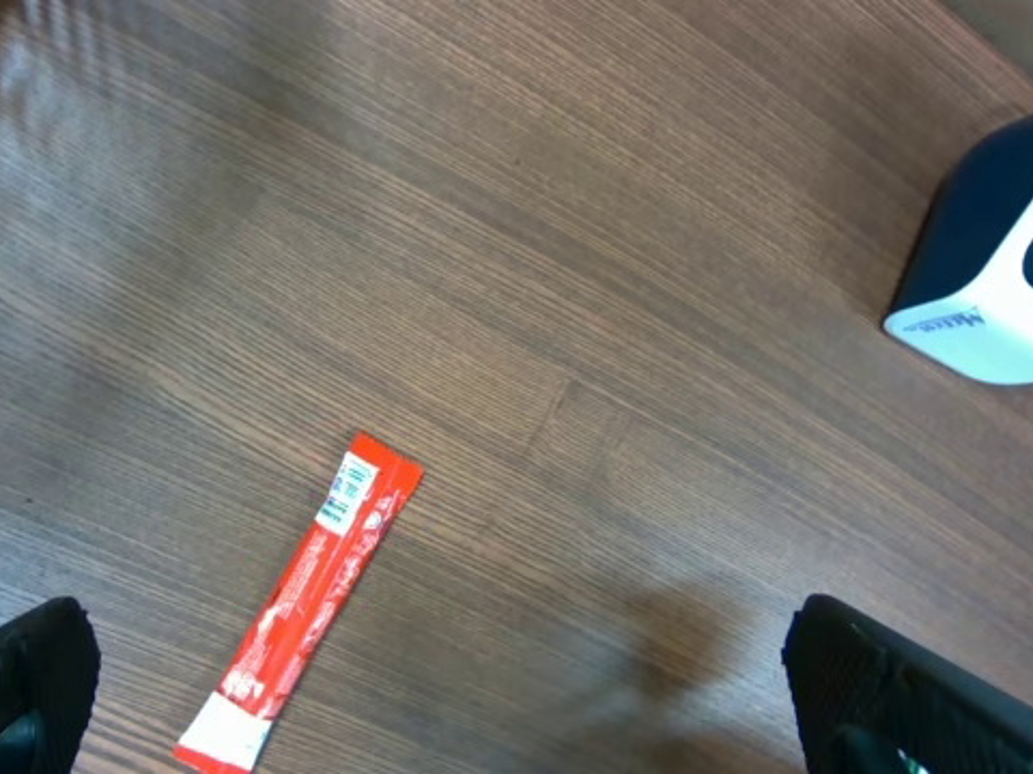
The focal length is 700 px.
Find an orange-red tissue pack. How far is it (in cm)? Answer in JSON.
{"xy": [379, 476], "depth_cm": 31.4}
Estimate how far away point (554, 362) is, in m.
0.333
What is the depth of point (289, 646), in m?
0.304
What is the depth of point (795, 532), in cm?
36.2
